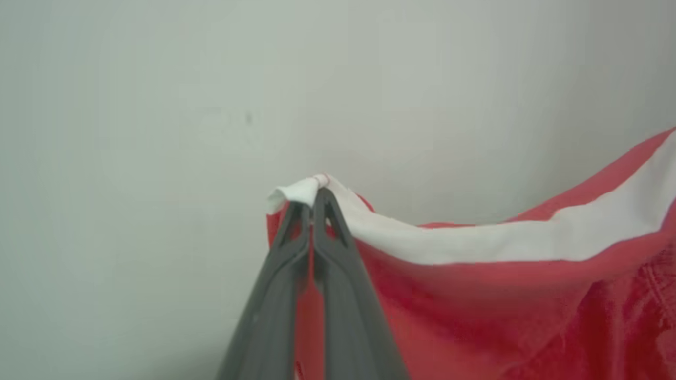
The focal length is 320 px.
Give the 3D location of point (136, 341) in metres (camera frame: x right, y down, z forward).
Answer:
(-0.260, 0.197, 0.383)

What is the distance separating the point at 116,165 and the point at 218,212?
119 millimetres

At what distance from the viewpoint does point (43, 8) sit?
23.4 cm

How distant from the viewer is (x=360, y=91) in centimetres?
39.9

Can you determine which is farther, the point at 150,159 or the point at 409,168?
the point at 409,168

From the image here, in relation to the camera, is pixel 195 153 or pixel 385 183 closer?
pixel 195 153

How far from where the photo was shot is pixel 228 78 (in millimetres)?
324

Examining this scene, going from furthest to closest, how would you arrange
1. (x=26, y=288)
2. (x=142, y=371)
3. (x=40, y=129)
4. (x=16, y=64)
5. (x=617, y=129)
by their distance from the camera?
(x=617, y=129) → (x=142, y=371) → (x=26, y=288) → (x=40, y=129) → (x=16, y=64)

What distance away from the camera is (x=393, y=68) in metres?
0.41

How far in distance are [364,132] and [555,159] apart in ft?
1.43

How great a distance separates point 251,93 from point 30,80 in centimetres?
19.9

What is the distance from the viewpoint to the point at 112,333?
1.194 ft

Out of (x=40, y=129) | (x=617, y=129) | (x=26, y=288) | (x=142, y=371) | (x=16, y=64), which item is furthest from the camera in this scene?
(x=617, y=129)

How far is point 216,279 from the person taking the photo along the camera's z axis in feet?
1.32

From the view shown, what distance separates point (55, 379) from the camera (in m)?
0.35

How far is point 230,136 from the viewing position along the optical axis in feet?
1.14

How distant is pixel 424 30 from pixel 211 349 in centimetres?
52.1

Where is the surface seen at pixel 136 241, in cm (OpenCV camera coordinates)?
(-22.7, 5.9, 33.8)

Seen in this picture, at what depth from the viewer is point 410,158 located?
47.5 cm

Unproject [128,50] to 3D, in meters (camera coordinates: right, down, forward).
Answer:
(-0.194, -0.130, 0.274)

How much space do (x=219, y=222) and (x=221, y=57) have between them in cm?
18.6

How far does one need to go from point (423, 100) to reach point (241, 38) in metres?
0.25
